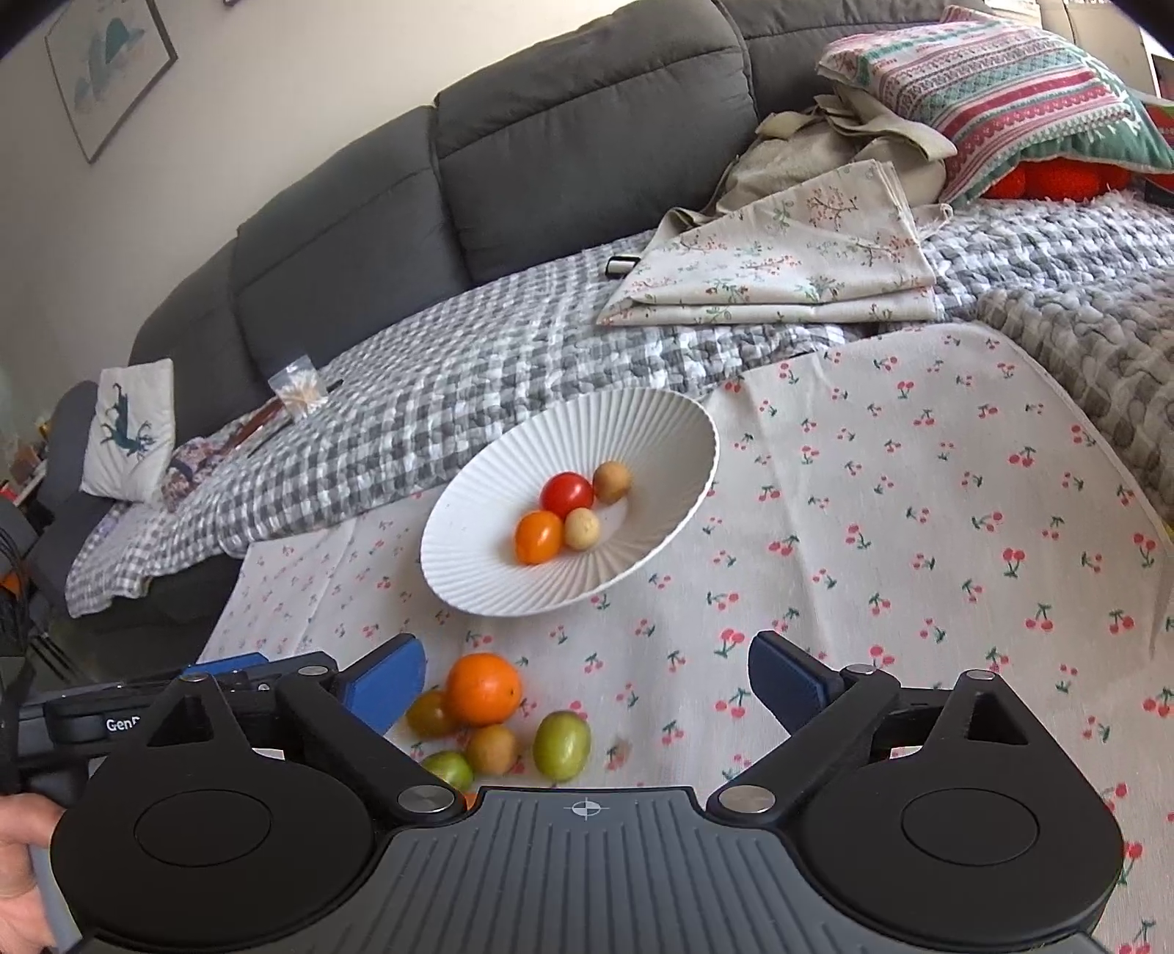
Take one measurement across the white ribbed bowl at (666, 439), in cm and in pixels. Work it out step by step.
True size: about 21.2 cm
Edges: (429, 584), (711, 419)
Size in the image = sqrt((711 - 429)^2 + (584 - 419)^2) = 327 px
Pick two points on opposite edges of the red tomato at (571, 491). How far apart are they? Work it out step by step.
True size: about 3.8 cm
Edges: (540, 505), (591, 483)
Size in the image = sqrt((591 - 540)^2 + (505 - 483)^2) = 56 px
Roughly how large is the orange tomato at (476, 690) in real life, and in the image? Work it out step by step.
True size: about 4.1 cm
Edges: (445, 690), (522, 690)
Size in the image = 522 - 445 = 77 px
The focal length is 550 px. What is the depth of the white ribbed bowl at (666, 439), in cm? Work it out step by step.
Depth = focal length * true size / size in the image = 550 * 21.2 / 327 = 35.7 cm
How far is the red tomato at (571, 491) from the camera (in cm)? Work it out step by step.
Depth = focal length * true size / size in the image = 550 * 3.8 / 56 = 37.3 cm
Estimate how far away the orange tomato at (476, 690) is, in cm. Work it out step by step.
Depth = focal length * true size / size in the image = 550 * 4.1 / 77 = 29.3 cm
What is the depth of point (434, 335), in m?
0.760
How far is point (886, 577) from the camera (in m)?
0.250
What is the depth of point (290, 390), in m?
0.699
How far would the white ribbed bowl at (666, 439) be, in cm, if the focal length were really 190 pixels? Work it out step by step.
Depth = focal length * true size / size in the image = 190 * 21.2 / 327 = 12.3 cm
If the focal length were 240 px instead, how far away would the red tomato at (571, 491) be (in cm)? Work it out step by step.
Depth = focal length * true size / size in the image = 240 * 3.8 / 56 = 16.3 cm
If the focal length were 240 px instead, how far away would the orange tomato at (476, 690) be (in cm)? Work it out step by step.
Depth = focal length * true size / size in the image = 240 * 4.1 / 77 = 12.8 cm
